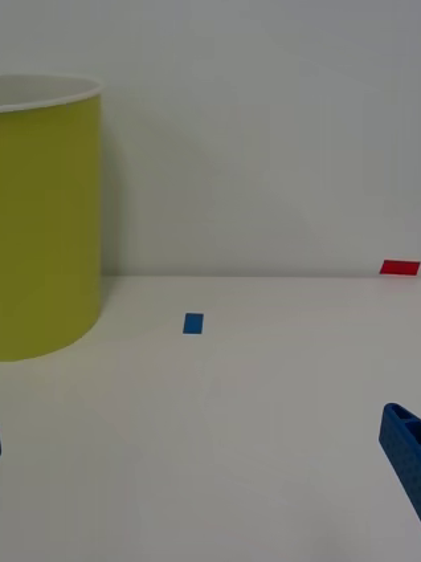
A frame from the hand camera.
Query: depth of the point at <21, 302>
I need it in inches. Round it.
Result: About 17 in
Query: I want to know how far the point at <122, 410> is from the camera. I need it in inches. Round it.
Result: About 16 in
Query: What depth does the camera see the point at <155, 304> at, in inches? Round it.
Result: About 22 in
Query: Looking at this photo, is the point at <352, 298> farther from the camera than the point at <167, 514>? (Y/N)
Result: Y
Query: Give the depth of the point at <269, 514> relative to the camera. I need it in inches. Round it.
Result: About 13 in
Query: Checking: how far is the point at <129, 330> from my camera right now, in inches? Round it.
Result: About 20 in
